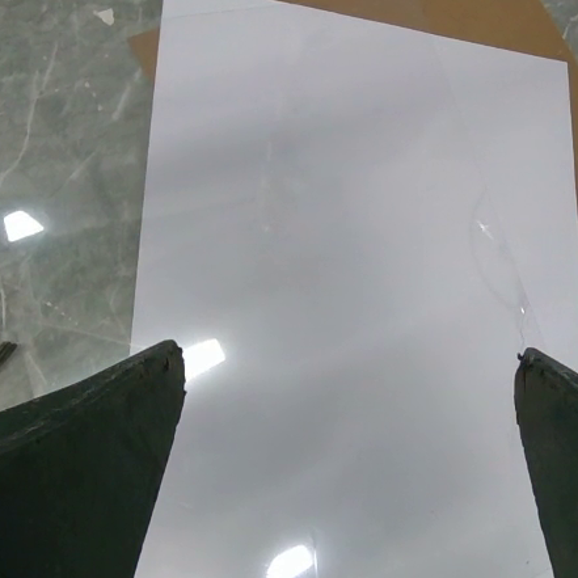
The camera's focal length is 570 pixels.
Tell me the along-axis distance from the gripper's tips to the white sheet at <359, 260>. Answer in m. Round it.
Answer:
0.16 meters
